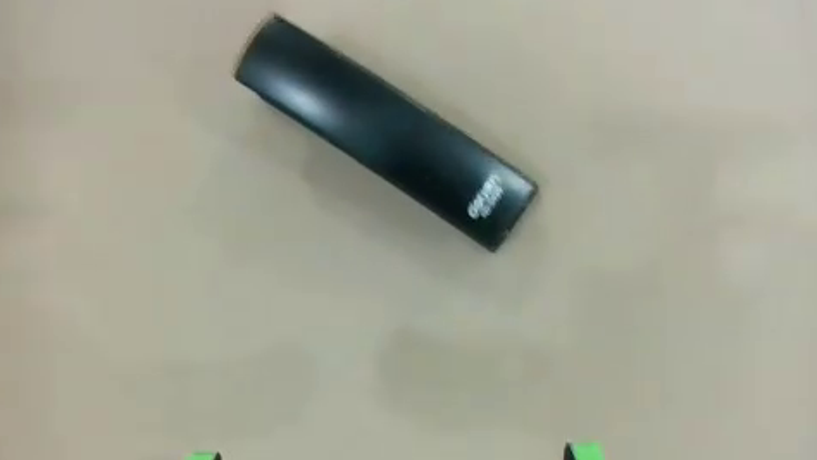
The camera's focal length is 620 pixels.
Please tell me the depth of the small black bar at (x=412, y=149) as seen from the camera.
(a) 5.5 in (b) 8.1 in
(b) 8.1 in
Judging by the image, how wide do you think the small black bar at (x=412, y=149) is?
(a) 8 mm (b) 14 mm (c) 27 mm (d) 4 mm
(c) 27 mm
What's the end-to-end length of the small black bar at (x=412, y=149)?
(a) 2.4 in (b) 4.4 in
(b) 4.4 in
